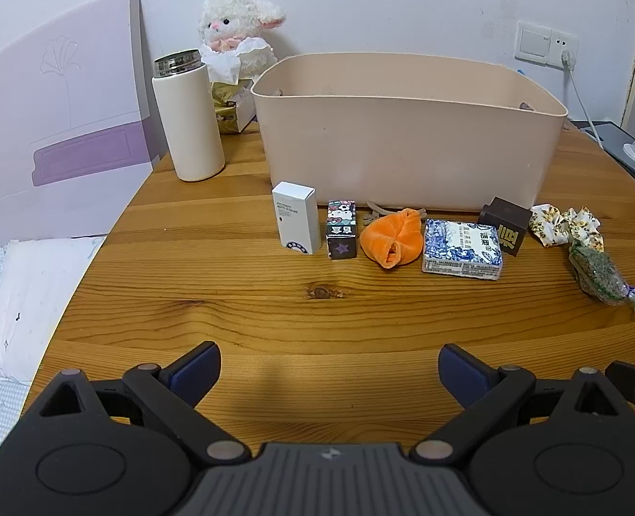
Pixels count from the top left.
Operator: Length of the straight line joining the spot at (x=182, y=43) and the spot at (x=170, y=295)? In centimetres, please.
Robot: roughly 61.2 centimeters
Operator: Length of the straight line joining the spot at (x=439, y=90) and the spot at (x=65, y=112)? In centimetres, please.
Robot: roughly 76.5 centimeters
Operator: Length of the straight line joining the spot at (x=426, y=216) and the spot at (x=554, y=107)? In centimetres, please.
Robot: roughly 17.9 centimeters
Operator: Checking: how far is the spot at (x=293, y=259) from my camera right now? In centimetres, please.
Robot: Close to 30.3 centimeters.
